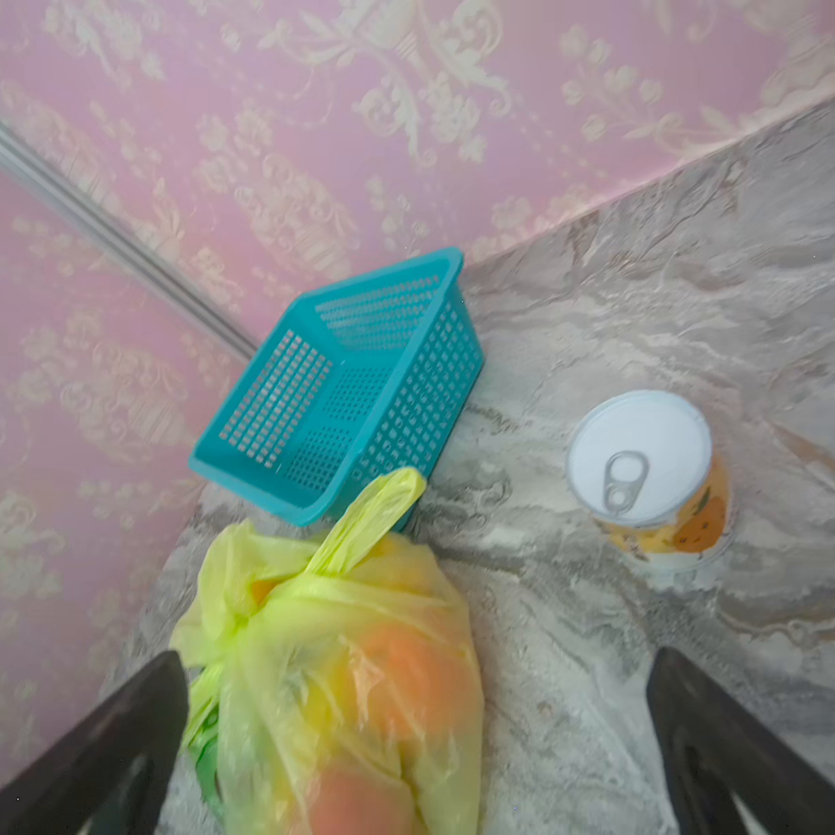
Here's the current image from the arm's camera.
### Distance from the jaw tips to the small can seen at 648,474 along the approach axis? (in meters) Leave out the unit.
0.13

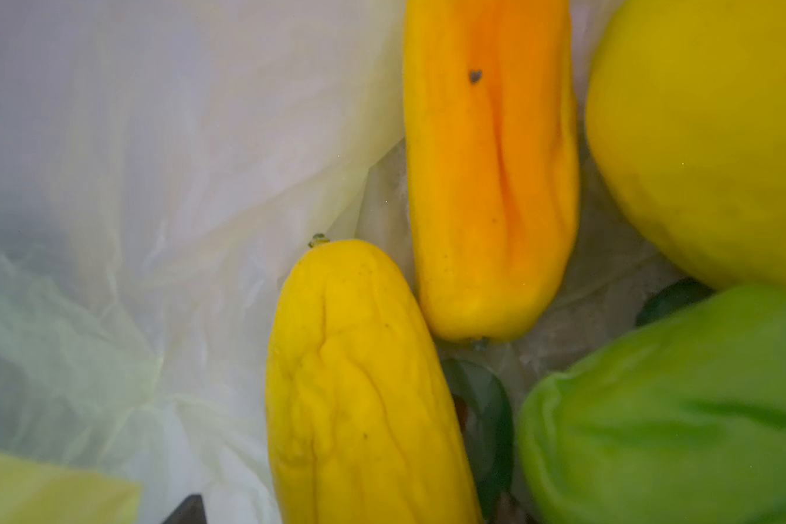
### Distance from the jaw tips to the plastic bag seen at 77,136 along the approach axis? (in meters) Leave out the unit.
0.15

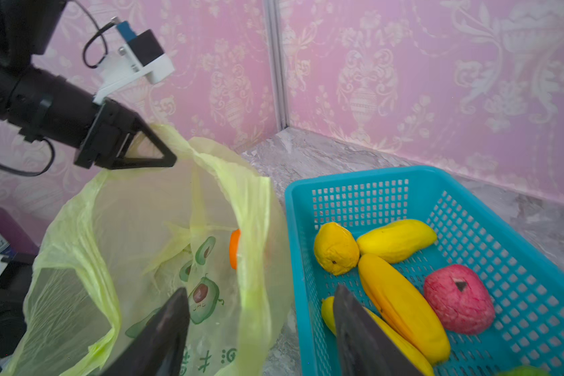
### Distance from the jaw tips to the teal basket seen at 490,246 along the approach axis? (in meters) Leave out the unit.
0.15

